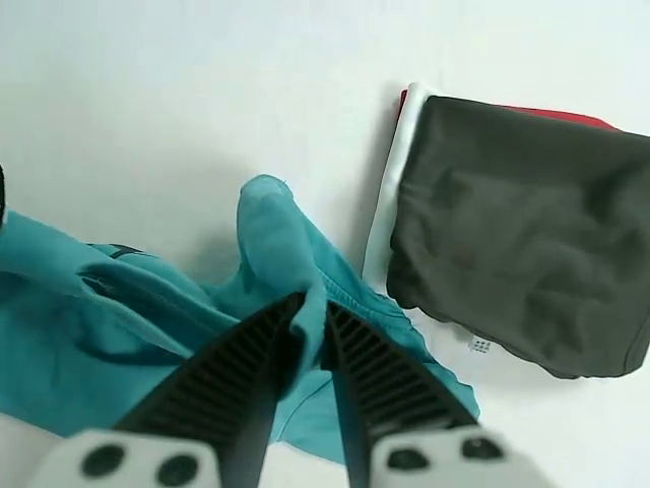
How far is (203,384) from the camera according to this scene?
3.70 inches

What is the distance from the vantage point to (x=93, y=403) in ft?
0.827

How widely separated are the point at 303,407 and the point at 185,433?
19.9 cm

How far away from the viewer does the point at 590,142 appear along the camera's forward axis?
0.901ft

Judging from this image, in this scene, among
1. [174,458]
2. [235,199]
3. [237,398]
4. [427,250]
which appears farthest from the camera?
[235,199]

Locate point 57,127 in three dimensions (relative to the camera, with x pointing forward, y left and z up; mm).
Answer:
(309, 187, 79)

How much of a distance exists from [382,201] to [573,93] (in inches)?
6.66

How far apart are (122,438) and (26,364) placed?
233 millimetres

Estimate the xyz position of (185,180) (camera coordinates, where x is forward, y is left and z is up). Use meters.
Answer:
(0.309, 0.101, 0.043)

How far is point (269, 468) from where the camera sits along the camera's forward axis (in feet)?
0.955

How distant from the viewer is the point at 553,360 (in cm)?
25.5

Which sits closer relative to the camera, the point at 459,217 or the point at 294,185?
the point at 459,217

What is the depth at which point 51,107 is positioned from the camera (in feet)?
1.019

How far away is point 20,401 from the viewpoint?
0.845ft

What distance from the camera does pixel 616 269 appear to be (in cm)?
26.3

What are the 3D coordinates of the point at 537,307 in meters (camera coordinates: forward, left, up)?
(0.259, -0.114, -0.036)

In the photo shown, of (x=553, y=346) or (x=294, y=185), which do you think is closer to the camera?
(x=553, y=346)

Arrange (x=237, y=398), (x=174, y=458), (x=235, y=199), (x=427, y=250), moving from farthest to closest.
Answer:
(x=235, y=199), (x=427, y=250), (x=237, y=398), (x=174, y=458)

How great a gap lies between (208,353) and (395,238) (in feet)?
0.523

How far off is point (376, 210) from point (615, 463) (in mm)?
230

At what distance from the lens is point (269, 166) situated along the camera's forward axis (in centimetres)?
31.3

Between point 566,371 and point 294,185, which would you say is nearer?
point 566,371

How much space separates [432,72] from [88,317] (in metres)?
0.272
